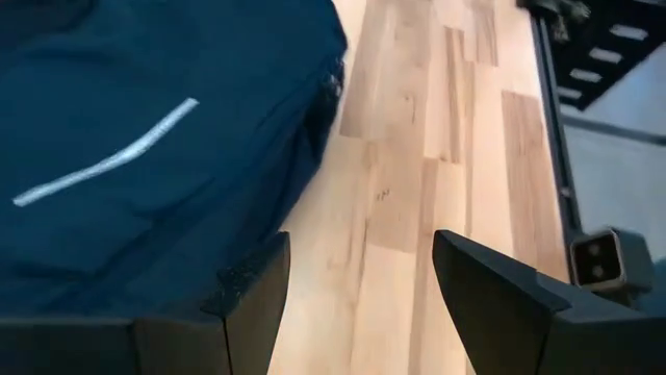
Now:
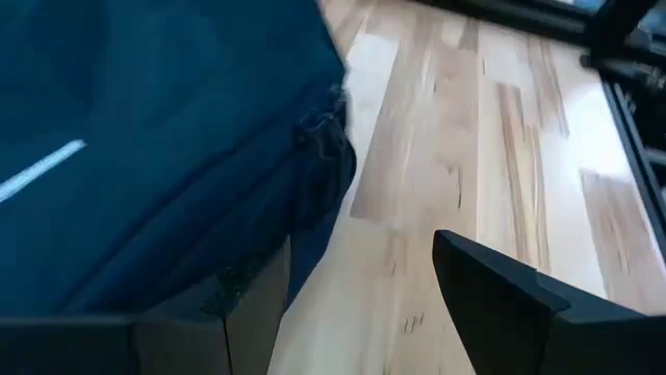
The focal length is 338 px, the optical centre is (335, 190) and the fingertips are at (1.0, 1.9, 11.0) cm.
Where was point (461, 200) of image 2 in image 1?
[414, 119]
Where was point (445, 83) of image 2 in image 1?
[404, 33]
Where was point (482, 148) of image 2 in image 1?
[431, 81]
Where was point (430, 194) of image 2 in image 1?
[393, 115]
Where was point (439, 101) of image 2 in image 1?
[399, 48]
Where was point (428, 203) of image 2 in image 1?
[391, 122]
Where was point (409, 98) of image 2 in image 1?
[376, 46]
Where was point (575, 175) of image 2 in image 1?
[498, 95]
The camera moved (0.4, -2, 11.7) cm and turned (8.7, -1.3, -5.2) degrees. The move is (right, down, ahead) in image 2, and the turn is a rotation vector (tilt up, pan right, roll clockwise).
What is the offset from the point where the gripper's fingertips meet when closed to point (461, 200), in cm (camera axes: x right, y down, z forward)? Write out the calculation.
In image 1: (414, 119)
Lens distortion: small
Without the rotation = (414, 119) rotated by (-8.7, 1.3, 5.2) degrees = (424, 179)
Disparity in x = 424 − 461 = -37 px
Pixels from centre = 424 − 335 = 89 px
Depth = (focal length × move right − pixels from centre × move ahead) ÷ disparity = (338 × 0.4 − 89 × 11.7) ÷ (-37) = (135.2 − 1041.3) ÷ (-37) = -906.1 ÷ (-37) = 24.5 cm
Right of the camera = (x − centre x) × depth ÷ focal length = (461 − 335) × 24.5 ÷ 338 = 9.1 cm
Down from the camera = (y − centre y) × depth ÷ focal length = (200 − 190) × 24.5 ÷ 338 = 0.7 cm
From the fingertips = (right, down, depth) − fingertips = (9.1, 0.7, 24.5) − (1.0, 1.9, 11.0) = (8.1, -1.2, 13.5) cm
Would the fingertips close on that exact spot? no
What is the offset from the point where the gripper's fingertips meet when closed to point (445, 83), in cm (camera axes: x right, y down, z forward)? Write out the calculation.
In image 1: (404, 33)
Lens distortion: small
Without the rotation = (404, 33) rotated by (-8.7, 1.3, 5.2) degrees = (419, 98)
Disparity in x = 419 − 445 = -26 px
Pixels from centre = 419 − 335 = 84 px
Depth = (focal length × move right − pixels from centre × move ahead) ÷ disparity = (338 × 0.4 − 84 × 11.7) ÷ (-26) = (135.2 − 982.8) ÷ (-26) = -847.6 ÷ (-26) = 32.6 cm
Right of the camera = (x − centre x) × depth ÷ focal length = (445 − 335) × 32.6 ÷ 338 = 10.6 cm
Down from the camera = (y − centre y) × depth ÷ focal length = (83 − 190) × 32.6 ÷ 338 = -10.3 cm
From the fingertips = (right, down, depth) − fingertips = (10.6, -10.3, 32.6) − (1.0, 1.9, 11.0) = (9.6, -12.2, 21.6) cm
Would the fingertips close on that exact spot? no
